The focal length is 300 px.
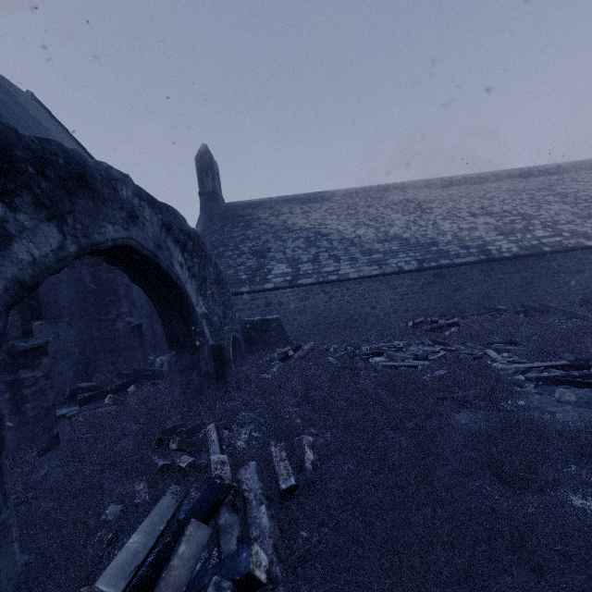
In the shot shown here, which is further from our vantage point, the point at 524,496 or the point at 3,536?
the point at 524,496

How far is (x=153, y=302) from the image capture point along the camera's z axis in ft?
21.6

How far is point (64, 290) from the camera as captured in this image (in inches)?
353

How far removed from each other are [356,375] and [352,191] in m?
16.2

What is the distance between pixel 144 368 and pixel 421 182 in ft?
66.4

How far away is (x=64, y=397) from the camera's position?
8.40m

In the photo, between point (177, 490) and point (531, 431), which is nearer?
point (177, 490)

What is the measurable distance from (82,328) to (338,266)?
1058 cm

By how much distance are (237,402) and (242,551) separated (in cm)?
497

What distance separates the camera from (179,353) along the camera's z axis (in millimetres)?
6957

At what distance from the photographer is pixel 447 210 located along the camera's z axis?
58.0ft

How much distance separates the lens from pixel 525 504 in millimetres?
2830

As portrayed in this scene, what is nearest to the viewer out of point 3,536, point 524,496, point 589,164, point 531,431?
point 3,536

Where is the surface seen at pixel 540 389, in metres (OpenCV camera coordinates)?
(4.74, 1.82, 5.73)

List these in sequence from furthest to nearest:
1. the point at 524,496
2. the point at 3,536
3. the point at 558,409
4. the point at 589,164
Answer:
the point at 589,164, the point at 558,409, the point at 524,496, the point at 3,536

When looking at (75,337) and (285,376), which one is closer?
(285,376)

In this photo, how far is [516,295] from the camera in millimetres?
14461

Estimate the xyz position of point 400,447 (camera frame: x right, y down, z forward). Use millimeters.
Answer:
(1382, 2009, 3932)

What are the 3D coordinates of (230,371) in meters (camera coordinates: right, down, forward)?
(-2.00, 2.31, 9.06)

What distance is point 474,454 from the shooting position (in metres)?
3.65

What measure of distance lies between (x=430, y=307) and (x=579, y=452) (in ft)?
37.6

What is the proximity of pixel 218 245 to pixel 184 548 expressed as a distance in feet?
50.8

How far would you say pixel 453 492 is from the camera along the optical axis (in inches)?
116
